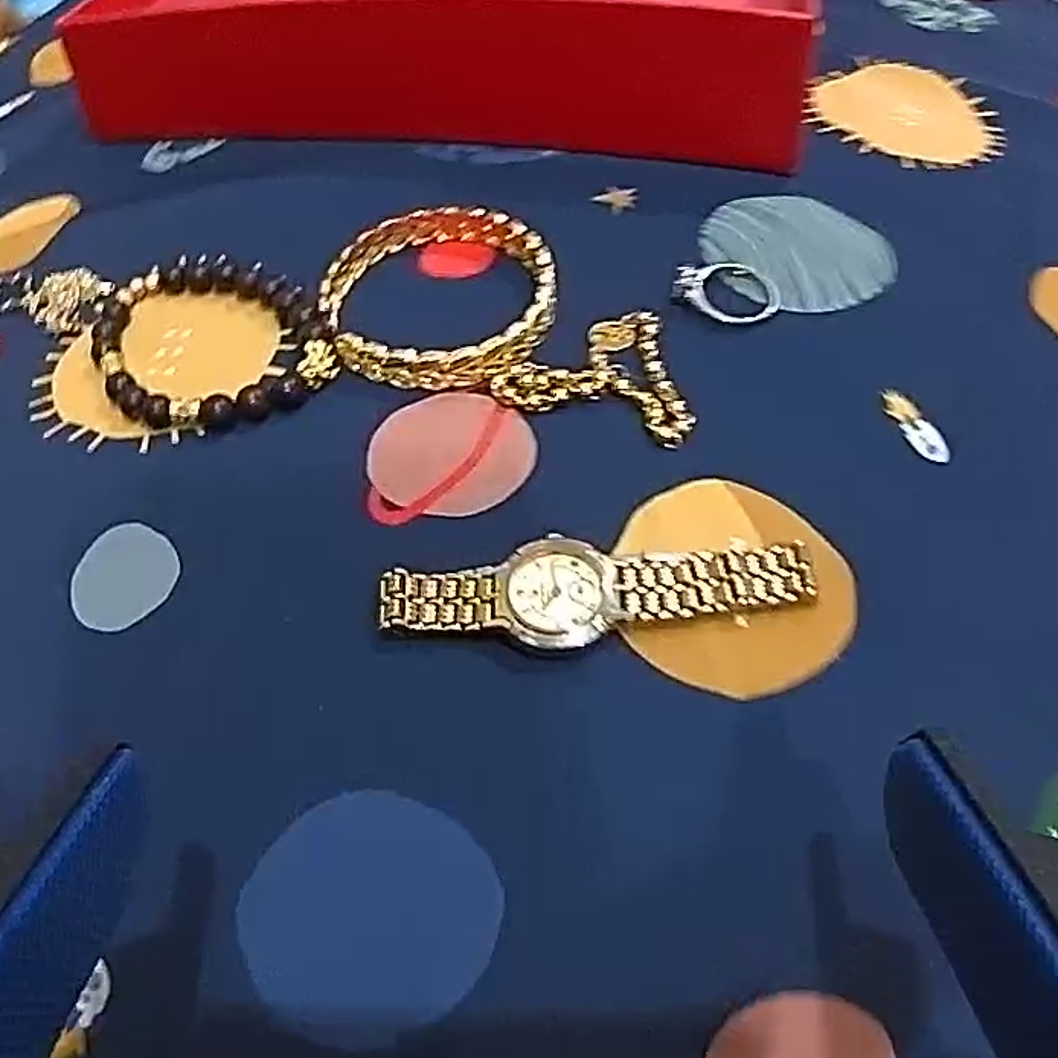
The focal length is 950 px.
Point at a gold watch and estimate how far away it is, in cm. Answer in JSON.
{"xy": [557, 592], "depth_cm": 16.9}
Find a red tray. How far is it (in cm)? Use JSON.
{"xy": [538, 48], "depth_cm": 23.8}
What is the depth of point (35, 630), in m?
0.17
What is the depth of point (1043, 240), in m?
0.23
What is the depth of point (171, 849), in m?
0.14
